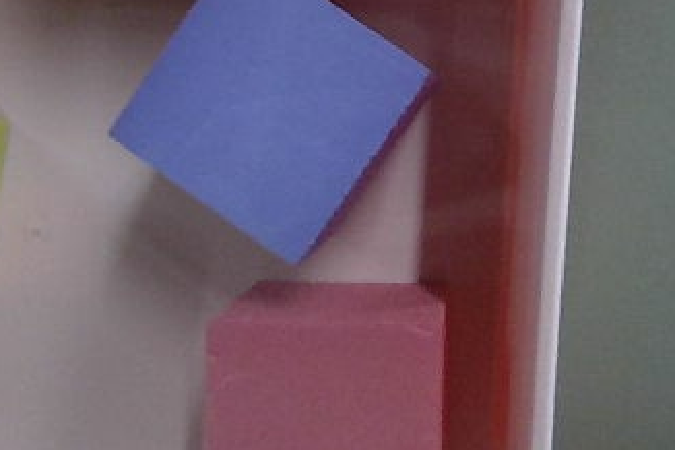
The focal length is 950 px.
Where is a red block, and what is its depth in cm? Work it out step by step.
Pixel: (323, 436)
Opposite edges: (205, 421), (441, 427)
Apparent span = √((441 - 205)² + (427 - 421)²) = 236 px
True span ≈ 6.1 cm
Distance = focal length × true span / apparent span = 950 × 6.1 / 236 = 24.6 cm
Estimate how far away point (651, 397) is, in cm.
30.0
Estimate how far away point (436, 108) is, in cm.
30.2
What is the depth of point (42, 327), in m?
0.31
